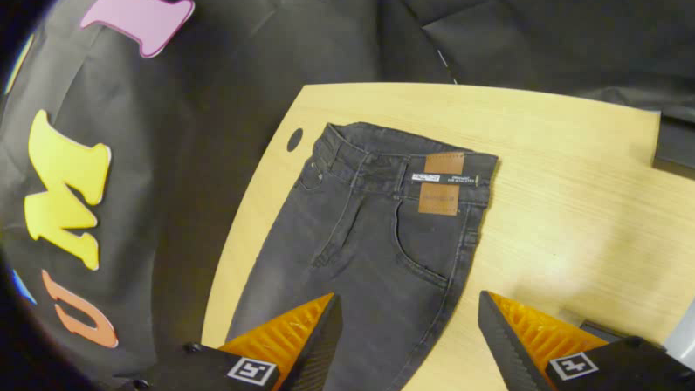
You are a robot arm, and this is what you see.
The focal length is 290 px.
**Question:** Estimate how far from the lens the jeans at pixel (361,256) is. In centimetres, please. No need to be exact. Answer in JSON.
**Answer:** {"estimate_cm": 29}

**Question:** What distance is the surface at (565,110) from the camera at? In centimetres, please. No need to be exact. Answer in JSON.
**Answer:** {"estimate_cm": 18}

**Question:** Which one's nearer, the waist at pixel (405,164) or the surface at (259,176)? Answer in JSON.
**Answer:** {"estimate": "waist at pixel (405,164)"}

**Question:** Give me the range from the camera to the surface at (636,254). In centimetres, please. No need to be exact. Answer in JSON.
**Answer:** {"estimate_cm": 11}

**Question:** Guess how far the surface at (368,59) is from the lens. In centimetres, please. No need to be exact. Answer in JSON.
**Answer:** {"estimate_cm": 66}

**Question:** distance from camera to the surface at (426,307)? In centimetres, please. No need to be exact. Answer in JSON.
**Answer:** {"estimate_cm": 22}

